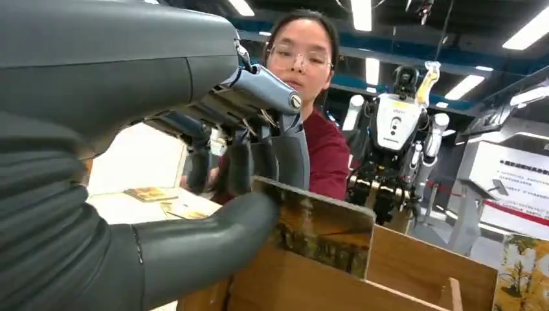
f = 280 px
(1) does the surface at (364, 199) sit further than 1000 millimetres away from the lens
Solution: yes
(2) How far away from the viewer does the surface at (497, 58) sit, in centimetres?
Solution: Around 316.0 centimetres.
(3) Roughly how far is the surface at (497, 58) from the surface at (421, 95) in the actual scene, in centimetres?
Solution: Approximately 226.6 centimetres.
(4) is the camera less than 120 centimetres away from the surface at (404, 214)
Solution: no
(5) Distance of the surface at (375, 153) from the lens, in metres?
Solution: Estimated at 1.919 metres.
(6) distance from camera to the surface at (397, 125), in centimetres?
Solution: Depth: 176.4 centimetres.
